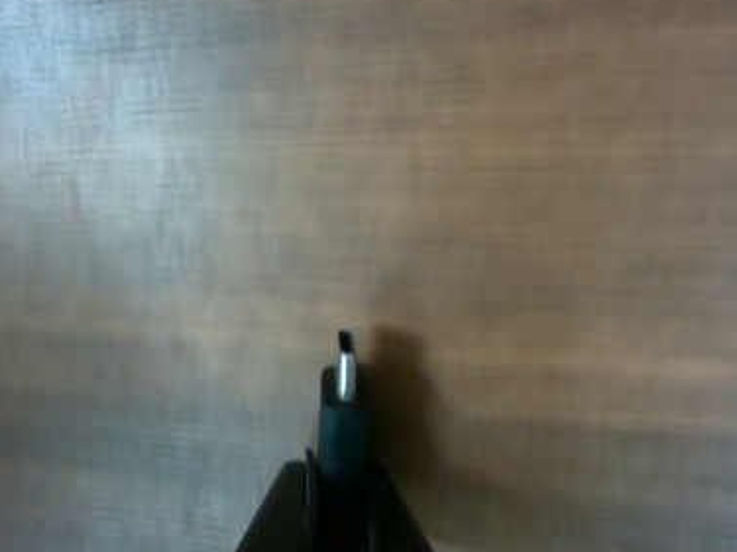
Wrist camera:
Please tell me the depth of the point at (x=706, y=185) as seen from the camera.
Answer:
79 millimetres, roughly.
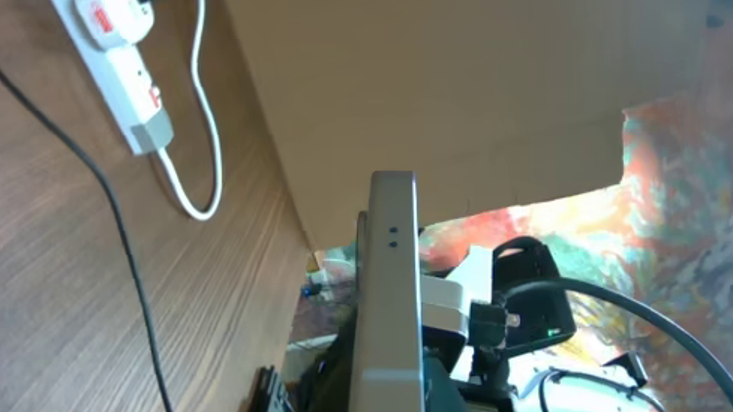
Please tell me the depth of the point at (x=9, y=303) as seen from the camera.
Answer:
312 millimetres, roughly.
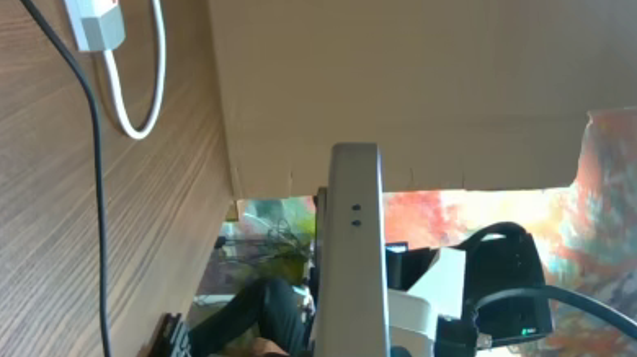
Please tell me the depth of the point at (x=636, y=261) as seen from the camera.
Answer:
2805 millimetres, roughly.
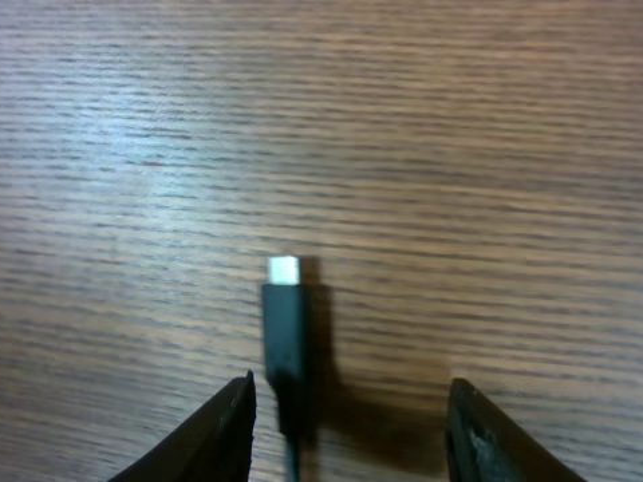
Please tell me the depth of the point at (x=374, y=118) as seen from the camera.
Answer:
98 millimetres, roughly.
